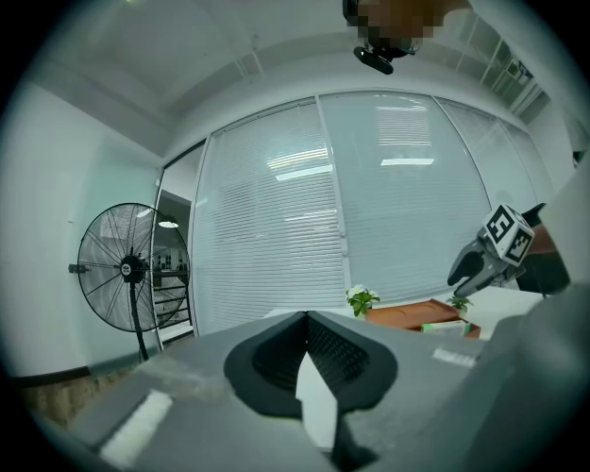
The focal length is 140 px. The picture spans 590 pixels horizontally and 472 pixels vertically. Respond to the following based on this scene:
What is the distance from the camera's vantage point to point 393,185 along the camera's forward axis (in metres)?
0.638

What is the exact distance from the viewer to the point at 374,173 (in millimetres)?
669

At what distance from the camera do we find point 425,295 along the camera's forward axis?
541 mm

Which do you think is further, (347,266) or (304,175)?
(304,175)

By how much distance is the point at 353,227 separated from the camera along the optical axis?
67.4cm

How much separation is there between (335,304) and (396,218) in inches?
21.01

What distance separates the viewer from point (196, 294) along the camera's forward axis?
905 mm

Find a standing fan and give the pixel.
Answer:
(128, 268)

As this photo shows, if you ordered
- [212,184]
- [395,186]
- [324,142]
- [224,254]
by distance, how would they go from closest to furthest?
[395,186], [324,142], [224,254], [212,184]

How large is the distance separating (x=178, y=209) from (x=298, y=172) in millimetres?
1673

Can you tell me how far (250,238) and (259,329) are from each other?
0.793m

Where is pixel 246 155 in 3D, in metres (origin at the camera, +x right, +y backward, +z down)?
(-0.346, -0.911, -0.577)

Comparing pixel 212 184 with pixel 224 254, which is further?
pixel 212 184

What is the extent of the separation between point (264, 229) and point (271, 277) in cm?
26.9

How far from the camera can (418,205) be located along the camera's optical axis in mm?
595

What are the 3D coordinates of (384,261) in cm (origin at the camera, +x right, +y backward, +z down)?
(43.6, -61.9, 12.8)

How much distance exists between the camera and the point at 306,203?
758mm

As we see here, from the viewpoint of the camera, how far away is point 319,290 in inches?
27.21
